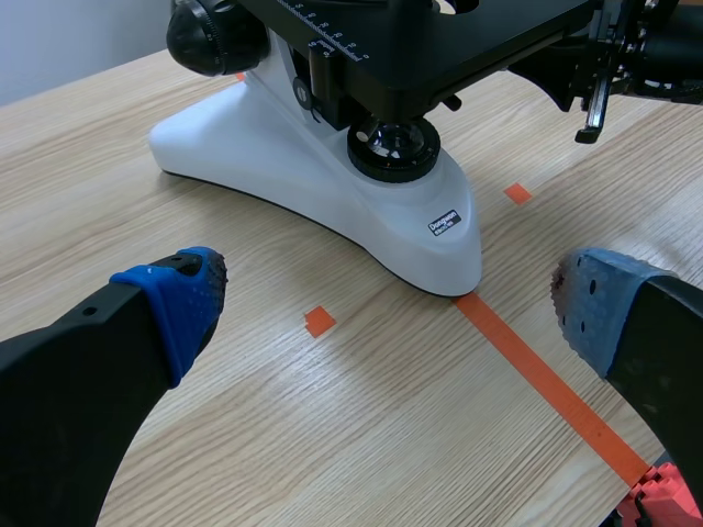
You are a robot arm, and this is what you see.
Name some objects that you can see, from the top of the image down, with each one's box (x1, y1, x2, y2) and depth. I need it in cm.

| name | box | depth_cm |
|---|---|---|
| white microscope | [150, 0, 605, 296] | 30.9 |
| orange tape | [504, 183, 532, 205] | 38.7 |
| orange tape | [456, 293, 649, 487] | 26.6 |
| orange tape | [305, 306, 336, 338] | 31.6 |
| red plastic block | [617, 463, 703, 527] | 23.8 |

